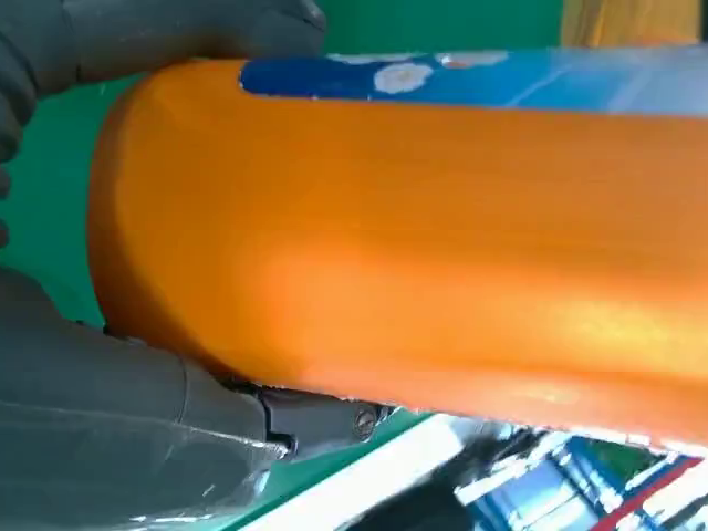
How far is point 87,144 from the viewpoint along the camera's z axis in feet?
0.876

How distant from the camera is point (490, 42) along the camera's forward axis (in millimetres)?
346

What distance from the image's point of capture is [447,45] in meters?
0.331

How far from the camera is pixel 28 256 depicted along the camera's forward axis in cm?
29.1

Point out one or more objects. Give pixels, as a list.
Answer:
- bottle [483,245]

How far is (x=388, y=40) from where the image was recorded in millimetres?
309
